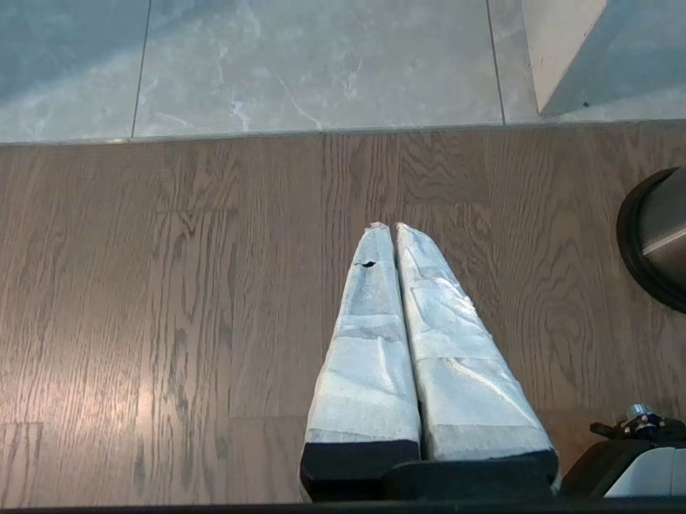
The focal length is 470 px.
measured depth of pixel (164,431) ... 618 millimetres
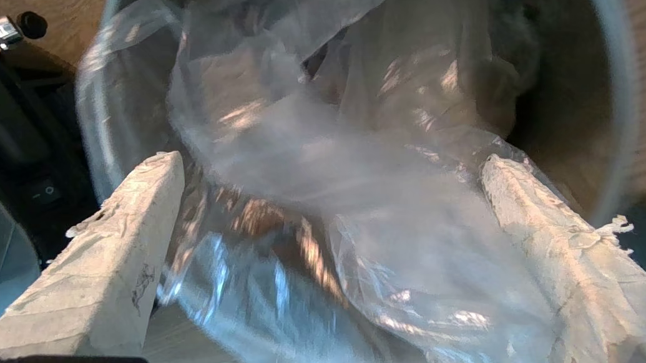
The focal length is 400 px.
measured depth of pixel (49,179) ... 330 millimetres
